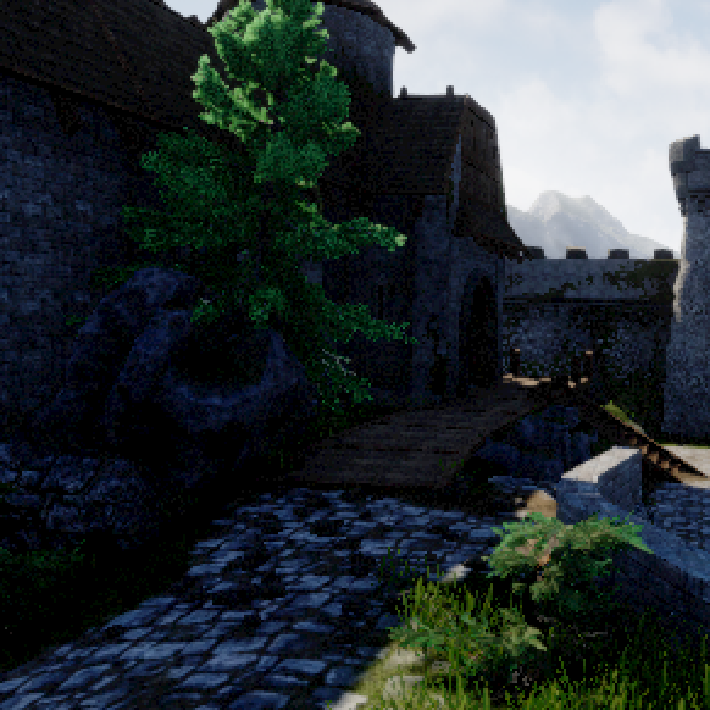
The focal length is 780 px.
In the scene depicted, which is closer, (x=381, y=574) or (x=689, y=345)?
(x=381, y=574)

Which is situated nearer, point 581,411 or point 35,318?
point 35,318

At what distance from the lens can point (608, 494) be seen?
33.5 feet

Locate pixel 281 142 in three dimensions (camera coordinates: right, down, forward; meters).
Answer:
(-1.01, -3.27, 12.33)

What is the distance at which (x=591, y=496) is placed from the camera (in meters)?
8.71

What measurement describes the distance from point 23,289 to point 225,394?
410 cm

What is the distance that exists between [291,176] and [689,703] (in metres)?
10.2

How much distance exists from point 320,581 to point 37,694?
2.48 m

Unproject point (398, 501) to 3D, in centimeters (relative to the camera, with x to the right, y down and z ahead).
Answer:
(70, 206, 1123)

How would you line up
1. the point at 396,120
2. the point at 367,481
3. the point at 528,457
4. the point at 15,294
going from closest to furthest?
the point at 367,481 < the point at 15,294 < the point at 528,457 < the point at 396,120

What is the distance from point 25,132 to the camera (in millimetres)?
13035

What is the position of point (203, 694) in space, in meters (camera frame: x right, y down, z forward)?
(-1.00, 2.40, 6.00)

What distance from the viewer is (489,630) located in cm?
639

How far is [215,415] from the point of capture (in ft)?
36.1

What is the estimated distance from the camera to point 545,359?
1938 inches

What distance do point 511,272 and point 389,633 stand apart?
44.4m

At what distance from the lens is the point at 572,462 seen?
17838 mm

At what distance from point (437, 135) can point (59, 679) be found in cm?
1838

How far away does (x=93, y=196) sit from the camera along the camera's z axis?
1432cm

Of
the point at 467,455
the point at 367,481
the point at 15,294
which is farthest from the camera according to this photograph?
the point at 467,455

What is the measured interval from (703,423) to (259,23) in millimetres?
36353

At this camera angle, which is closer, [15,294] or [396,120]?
[15,294]

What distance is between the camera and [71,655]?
25.3ft
